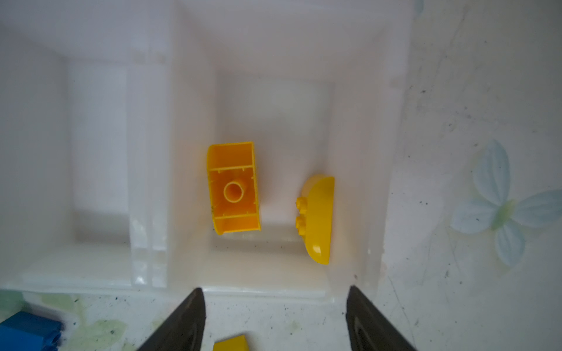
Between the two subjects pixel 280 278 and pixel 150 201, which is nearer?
pixel 150 201

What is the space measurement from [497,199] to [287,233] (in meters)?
0.211

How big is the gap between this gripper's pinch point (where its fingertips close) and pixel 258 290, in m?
0.060

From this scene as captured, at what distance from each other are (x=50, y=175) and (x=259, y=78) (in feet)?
0.574

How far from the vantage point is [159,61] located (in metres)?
0.099

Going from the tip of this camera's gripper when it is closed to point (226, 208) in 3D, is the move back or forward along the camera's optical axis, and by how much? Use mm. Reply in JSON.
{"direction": "forward", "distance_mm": 42}

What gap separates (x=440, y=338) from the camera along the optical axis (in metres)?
0.212

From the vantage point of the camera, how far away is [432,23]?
0.171 metres

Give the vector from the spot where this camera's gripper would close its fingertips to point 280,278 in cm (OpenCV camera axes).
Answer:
(0.2, 1.9, 5.7)

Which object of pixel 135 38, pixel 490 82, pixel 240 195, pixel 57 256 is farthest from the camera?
pixel 490 82

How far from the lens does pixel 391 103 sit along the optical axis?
10.0 centimetres

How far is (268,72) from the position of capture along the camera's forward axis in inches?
5.98

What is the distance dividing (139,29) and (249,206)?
0.107m

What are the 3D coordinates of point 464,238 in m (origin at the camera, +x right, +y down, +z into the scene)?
(0.189, 0.053, 0.197)

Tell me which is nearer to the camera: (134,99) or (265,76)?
(134,99)

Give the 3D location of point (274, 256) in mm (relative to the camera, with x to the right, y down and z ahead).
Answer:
(-2, 64, 181)

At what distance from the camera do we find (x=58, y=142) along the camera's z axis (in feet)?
0.495

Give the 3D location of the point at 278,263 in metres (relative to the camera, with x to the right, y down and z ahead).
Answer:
(0.002, 0.066, 0.172)

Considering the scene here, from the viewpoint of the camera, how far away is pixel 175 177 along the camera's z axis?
112 millimetres

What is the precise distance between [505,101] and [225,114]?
25.7 cm

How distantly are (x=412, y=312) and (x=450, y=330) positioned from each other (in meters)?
0.050

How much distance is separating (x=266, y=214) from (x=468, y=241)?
0.678 ft

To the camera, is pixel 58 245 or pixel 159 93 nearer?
pixel 159 93

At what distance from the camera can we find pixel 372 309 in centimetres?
7.6

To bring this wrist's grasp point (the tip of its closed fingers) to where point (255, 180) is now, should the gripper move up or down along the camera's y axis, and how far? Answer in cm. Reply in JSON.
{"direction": "up", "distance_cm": 5.1}

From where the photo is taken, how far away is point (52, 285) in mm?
146

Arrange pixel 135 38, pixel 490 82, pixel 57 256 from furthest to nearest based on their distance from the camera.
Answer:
pixel 490 82 → pixel 57 256 → pixel 135 38
